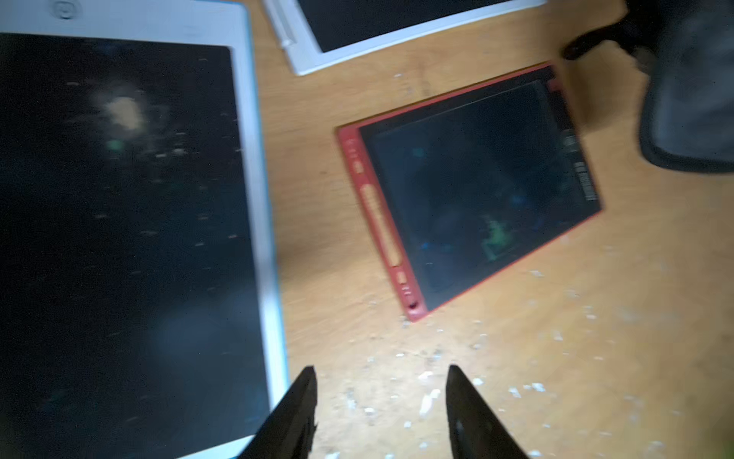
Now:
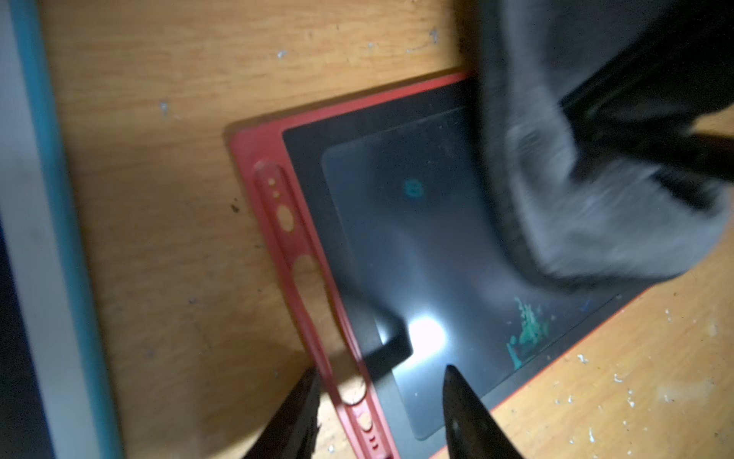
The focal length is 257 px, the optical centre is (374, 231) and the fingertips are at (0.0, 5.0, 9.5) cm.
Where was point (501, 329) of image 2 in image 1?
[476, 234]
